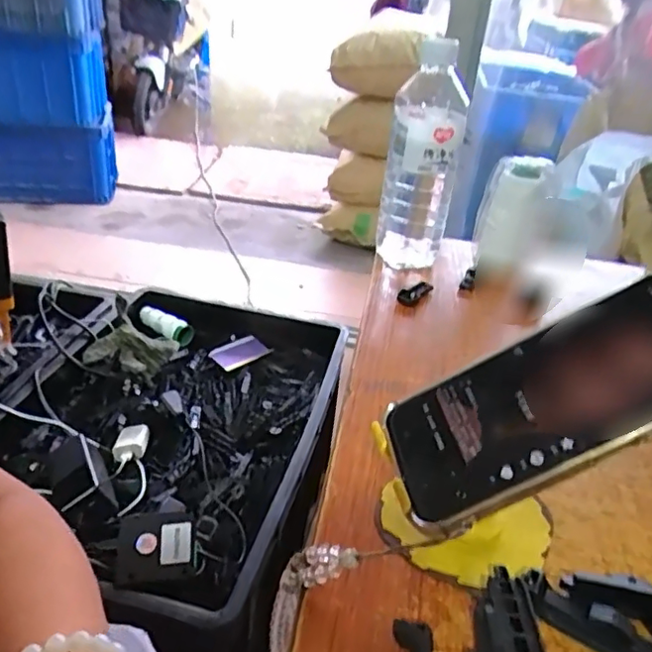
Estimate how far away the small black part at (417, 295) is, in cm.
54.9
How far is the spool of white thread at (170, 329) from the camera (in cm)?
105.7
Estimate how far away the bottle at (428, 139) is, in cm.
57.7
